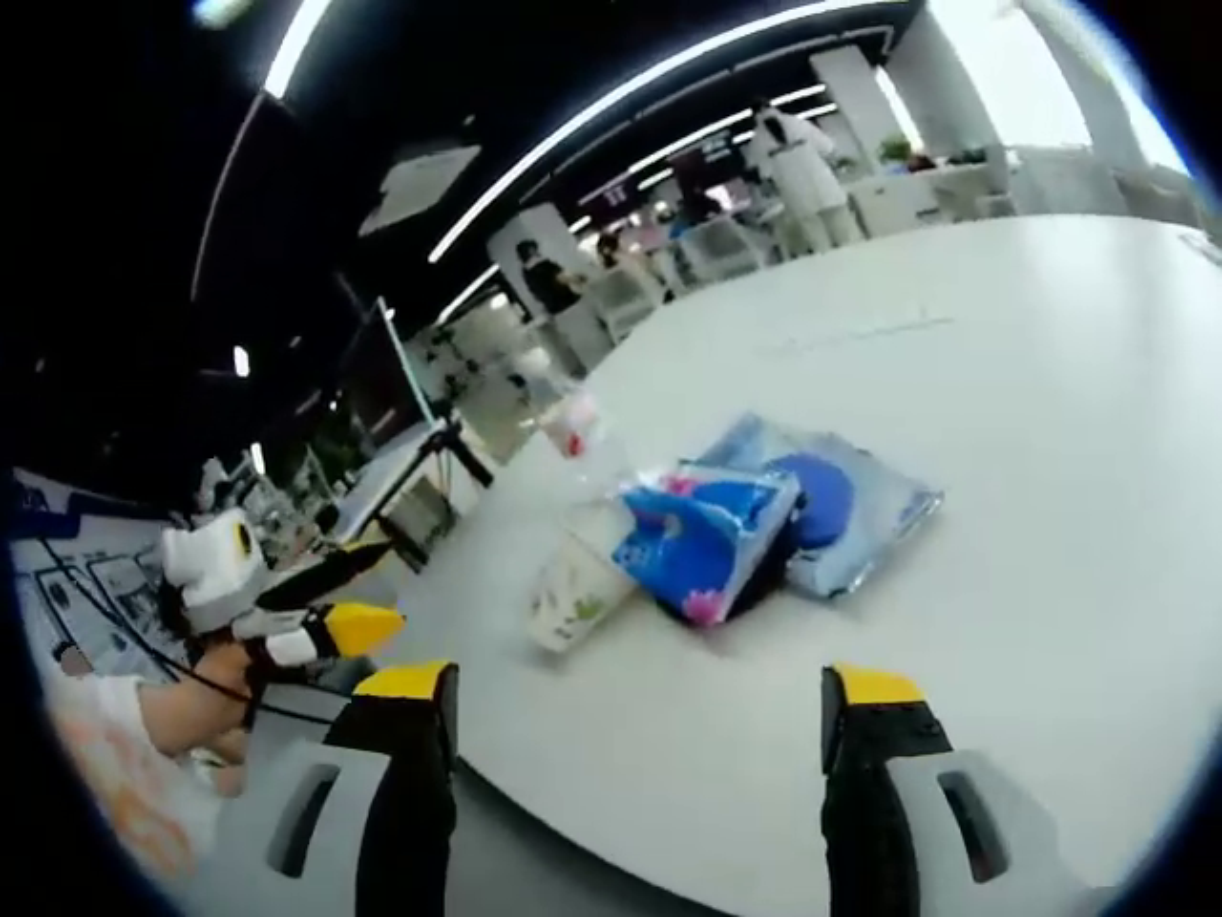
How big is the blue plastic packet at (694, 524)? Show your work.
True size ≈ 10.5 cm
Edge pixels: (652, 594), (728, 470)
Size in the image = √((728 - 652)² + (594 - 470)²) = 145 px
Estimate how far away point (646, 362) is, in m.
0.789
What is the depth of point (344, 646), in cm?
17.6
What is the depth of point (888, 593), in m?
0.198
